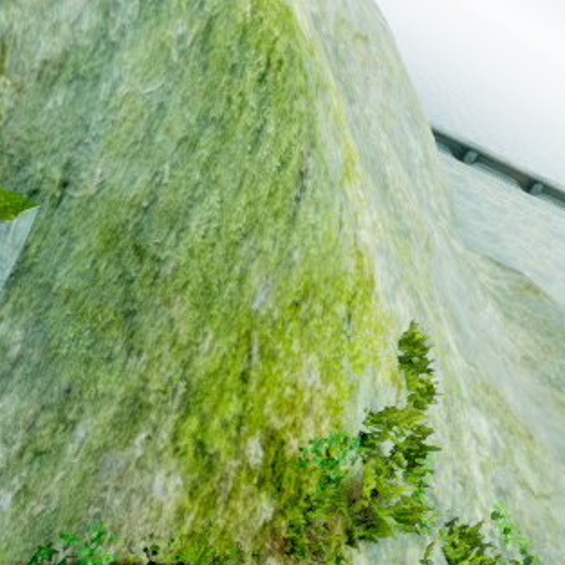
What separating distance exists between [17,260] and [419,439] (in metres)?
4.27

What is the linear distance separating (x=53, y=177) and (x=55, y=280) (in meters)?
0.69

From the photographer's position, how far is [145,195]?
4203mm

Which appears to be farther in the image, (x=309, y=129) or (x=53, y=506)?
(x=309, y=129)

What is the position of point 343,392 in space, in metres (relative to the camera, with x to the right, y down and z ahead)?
(0.62, 1.04, 5.64)

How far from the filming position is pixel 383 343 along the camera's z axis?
6208 mm

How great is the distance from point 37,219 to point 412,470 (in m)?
4.40

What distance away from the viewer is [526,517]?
7766mm

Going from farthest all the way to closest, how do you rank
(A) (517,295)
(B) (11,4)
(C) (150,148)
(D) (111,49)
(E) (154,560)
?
(A) (517,295)
(E) (154,560)
(C) (150,148)
(D) (111,49)
(B) (11,4)

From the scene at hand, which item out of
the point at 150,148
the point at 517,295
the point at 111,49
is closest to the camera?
the point at 111,49

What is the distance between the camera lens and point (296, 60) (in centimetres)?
455

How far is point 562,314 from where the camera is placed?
1449 cm

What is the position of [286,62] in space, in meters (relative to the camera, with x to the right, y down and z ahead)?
(0.04, -1.70, 4.35)

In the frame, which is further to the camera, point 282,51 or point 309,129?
point 309,129

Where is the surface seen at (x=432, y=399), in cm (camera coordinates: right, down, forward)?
(181, 138, 682)

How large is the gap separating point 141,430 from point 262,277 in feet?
4.67

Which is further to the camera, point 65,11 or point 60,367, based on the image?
point 60,367

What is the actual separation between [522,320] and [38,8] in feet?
40.0

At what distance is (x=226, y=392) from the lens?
4.76 meters

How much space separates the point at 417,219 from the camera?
9780 mm

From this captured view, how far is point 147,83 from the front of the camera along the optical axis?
158 inches

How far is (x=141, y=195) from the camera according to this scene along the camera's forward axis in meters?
4.19

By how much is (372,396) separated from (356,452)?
655mm
